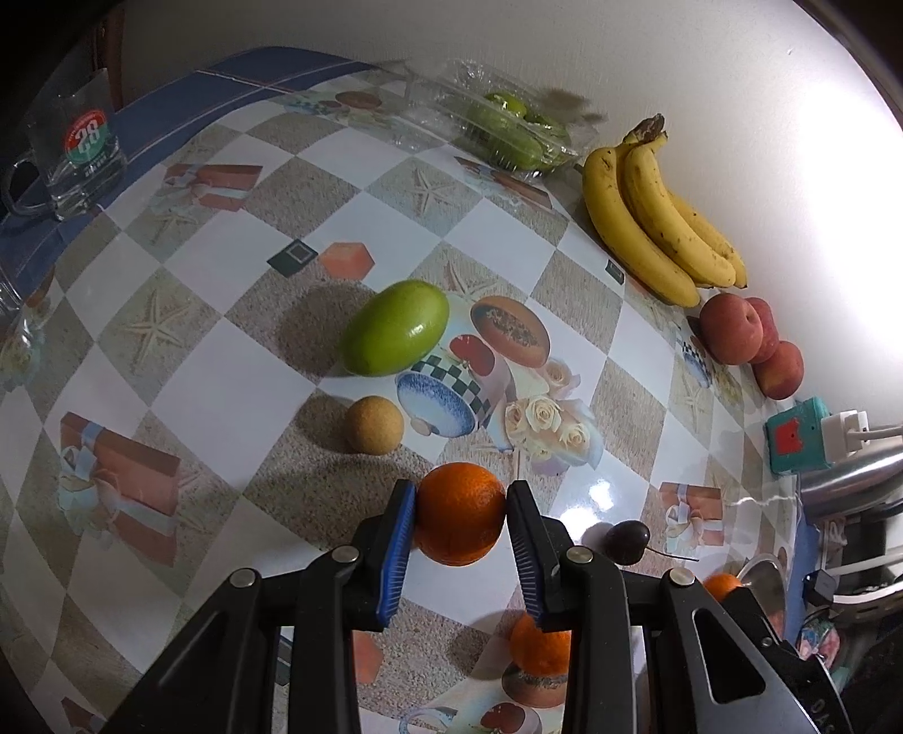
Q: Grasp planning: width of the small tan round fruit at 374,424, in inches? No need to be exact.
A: The small tan round fruit at 374,424: about 1 inch.
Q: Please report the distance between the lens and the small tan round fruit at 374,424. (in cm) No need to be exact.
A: Somewhere near 13 centimeters.
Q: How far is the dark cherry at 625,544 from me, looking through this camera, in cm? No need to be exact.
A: About 16 centimeters.
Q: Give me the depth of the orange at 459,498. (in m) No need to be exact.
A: It's roughly 0.11 meters from the lens.
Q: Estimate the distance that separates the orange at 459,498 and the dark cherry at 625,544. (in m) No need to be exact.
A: Roughly 0.11 meters.
